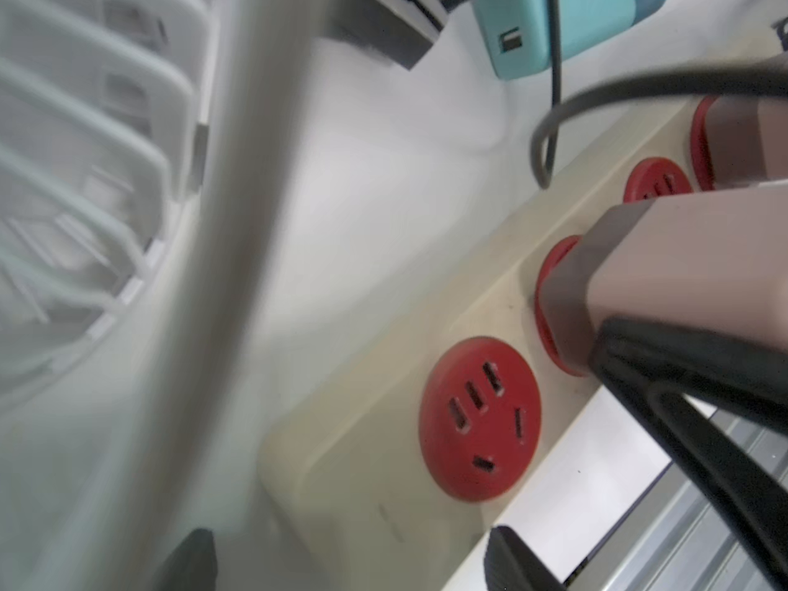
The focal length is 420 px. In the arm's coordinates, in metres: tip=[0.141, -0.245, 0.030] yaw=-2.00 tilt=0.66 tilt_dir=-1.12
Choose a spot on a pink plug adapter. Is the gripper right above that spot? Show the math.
Pink plug adapter: pixel (689, 272)
Where the gripper would land: (349, 542)
Gap right in the image ≈ 0.052 m
Gap up in the image ≈ 0.055 m
Image right, in the arm's axes = (cos(yaw), sin(yaw)) = (cos(-2.00), sin(-2.00)) = (-0.416, -0.909)
Image up, in the arm's axes = (-sin(yaw), cos(yaw)) = (0.909, -0.416)
Move = gap right × image right + gap up × image up = 0.052 × (-0.416, -0.909) + 0.055 × (0.909, -0.416) = (0.028, -0.070) m
Goal = tip + move = (0.141, -0.245) + (0.028, -0.070) = (0.169, -0.315) m
Length of the move = √(0.028² + (-0.070)²) = 0.075 m
Lined up (within 0.02 m)? 0.075 ≥ 0.02, so no
